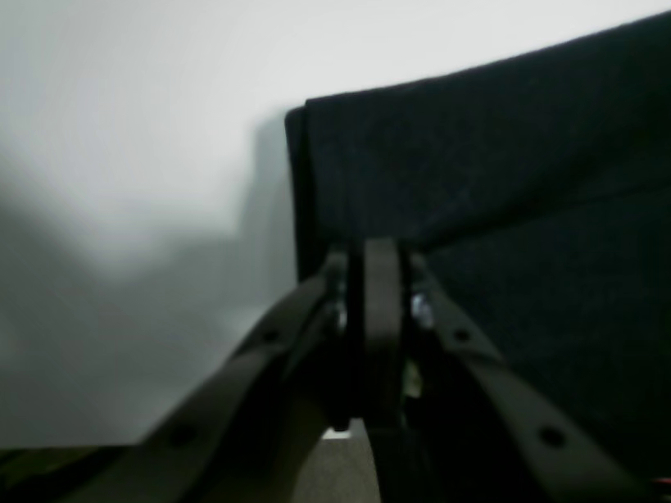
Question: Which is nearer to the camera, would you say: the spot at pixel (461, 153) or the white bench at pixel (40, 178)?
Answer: The spot at pixel (461, 153), I think.

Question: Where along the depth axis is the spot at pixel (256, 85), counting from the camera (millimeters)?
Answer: Depth: 210 mm.

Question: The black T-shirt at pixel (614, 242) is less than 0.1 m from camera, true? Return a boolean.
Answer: false

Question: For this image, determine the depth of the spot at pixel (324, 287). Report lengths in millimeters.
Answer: Close to 101 mm.

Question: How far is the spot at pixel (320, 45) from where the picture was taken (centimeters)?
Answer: Roughly 20.1 cm.

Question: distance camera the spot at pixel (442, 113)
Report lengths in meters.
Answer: The camera is 0.183 m from the spot at pixel (442, 113).

